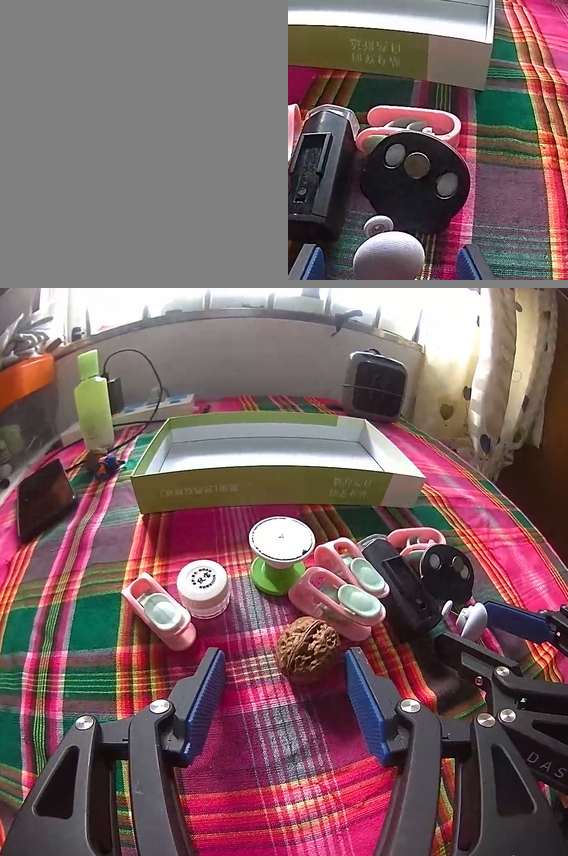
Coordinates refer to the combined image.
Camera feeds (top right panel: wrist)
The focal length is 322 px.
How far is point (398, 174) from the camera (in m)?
0.14
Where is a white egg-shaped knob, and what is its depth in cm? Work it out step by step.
Location: (388, 259)
Endpoints: (359, 246), (422, 267)
Size in the image = √((422 − 359)² + (267 − 246)²) = 66 px
Physical size ≈ 2.4 cm
Depth = focal length × physical size ÷ size in the image = 322 × 2.4 ÷ 66 = 11.7 cm
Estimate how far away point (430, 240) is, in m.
0.13
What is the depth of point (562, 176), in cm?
14.9
